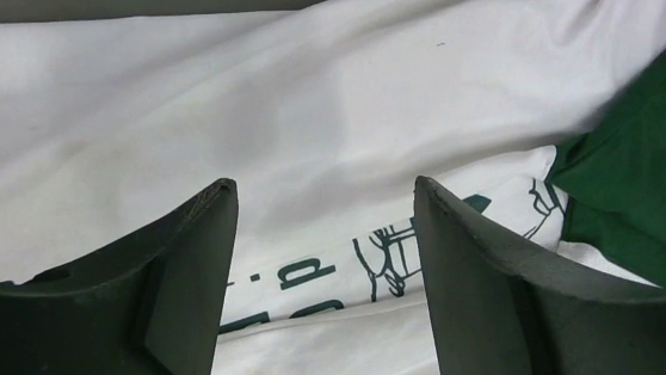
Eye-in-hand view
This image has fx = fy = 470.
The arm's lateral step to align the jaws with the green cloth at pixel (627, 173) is 180 mm right.
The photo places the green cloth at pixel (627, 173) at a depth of 274 mm.
